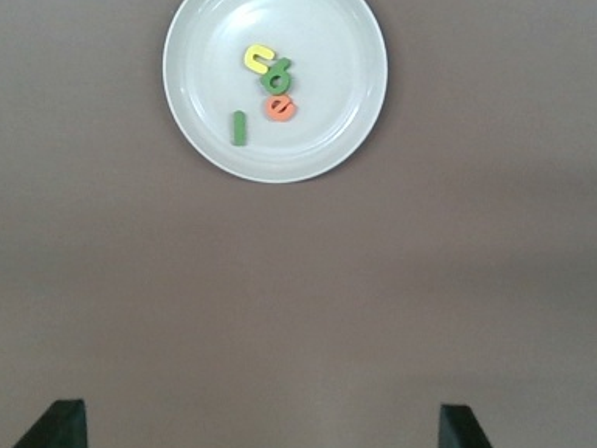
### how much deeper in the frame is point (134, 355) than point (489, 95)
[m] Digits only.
0.106

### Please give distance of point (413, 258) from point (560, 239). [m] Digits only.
0.145

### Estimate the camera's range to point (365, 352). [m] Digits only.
0.634

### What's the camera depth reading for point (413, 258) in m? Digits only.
0.599

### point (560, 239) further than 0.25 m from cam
yes

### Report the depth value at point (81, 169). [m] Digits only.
0.590

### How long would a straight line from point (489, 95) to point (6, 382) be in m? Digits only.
0.591

